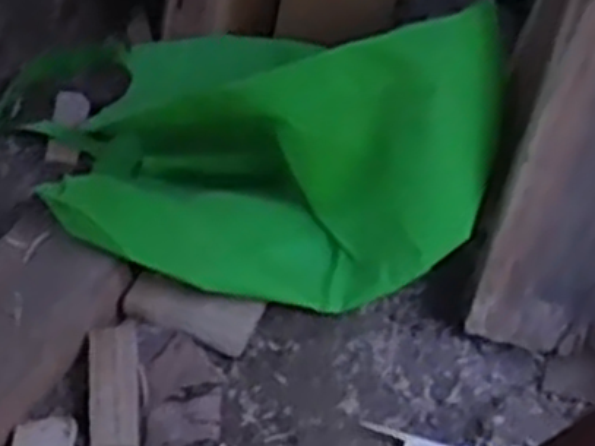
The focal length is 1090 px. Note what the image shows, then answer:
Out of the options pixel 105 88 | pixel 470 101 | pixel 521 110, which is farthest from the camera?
pixel 105 88

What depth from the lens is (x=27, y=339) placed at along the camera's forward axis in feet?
3.179

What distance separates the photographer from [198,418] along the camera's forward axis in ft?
3.188

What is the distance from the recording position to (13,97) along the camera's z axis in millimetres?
1259

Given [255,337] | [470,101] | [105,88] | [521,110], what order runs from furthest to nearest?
[105,88], [521,110], [255,337], [470,101]

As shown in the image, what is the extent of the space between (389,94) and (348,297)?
20.4 cm

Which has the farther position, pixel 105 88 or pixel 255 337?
pixel 105 88

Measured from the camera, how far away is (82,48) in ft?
4.217

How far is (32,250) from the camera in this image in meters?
0.995

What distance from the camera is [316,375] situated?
3.366 feet

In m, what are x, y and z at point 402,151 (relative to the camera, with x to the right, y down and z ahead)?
(0.094, -0.064, 0.985)

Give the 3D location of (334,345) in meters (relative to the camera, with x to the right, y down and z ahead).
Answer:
(0.034, 0.117, 1.043)

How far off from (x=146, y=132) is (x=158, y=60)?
0.079m

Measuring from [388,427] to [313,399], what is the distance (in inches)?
2.89

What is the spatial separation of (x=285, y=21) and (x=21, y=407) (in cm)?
54.6

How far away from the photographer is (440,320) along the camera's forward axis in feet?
3.469

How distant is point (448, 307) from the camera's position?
106.2 cm

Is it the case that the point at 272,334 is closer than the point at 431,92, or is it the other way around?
the point at 431,92

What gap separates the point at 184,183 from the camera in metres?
1.126

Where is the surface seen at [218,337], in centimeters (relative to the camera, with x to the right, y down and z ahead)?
(-7.4, 10.7, 102.1)

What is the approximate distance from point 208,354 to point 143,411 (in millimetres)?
85

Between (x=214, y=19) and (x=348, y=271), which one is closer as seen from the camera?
(x=348, y=271)

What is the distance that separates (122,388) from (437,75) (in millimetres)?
389
